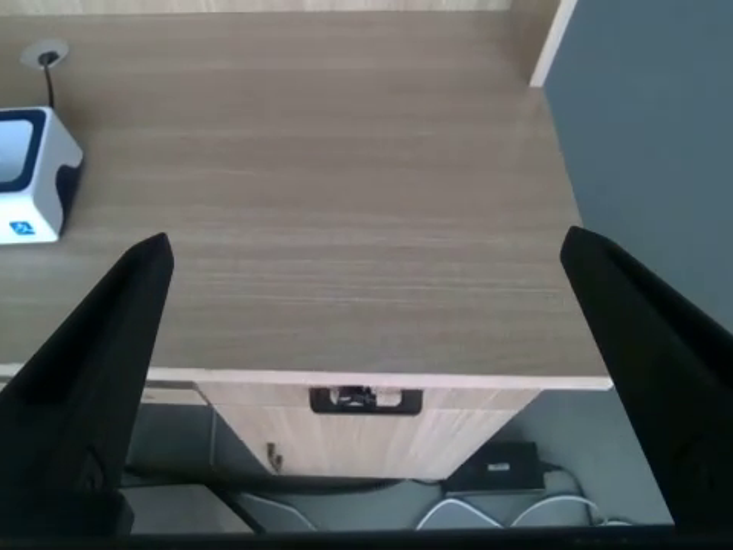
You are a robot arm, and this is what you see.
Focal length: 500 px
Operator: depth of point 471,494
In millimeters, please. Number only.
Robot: 987
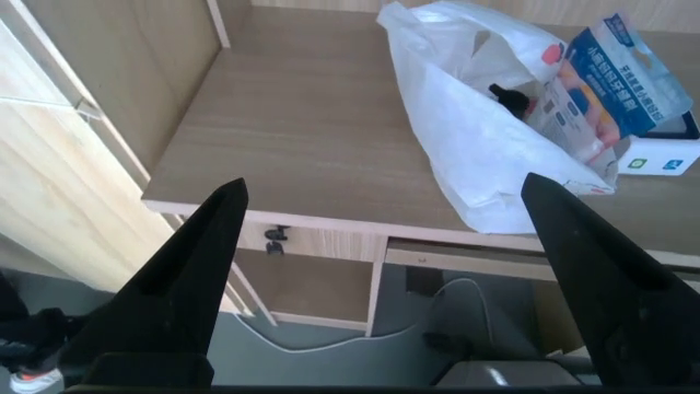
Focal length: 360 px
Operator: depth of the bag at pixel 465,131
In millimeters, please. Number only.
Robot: 336
